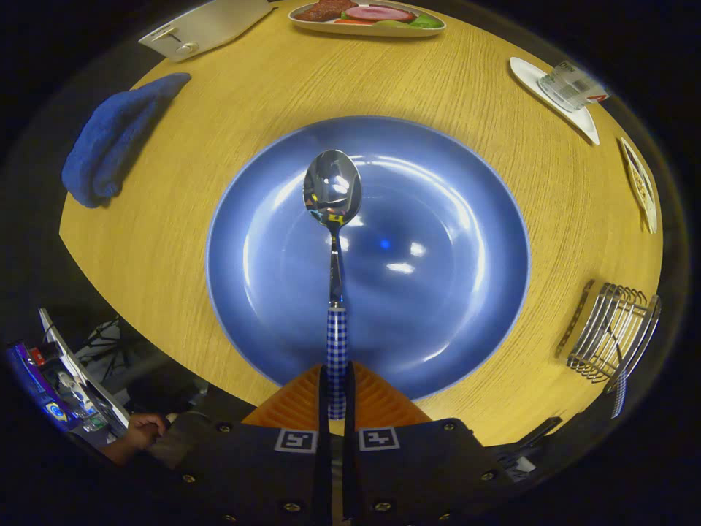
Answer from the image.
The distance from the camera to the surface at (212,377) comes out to 169 millimetres.
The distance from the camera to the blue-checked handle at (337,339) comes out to 128 millimetres.
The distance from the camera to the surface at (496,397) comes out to 151 millimetres.
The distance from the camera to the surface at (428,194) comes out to 139 millimetres.
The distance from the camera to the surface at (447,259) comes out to 141 millimetres.
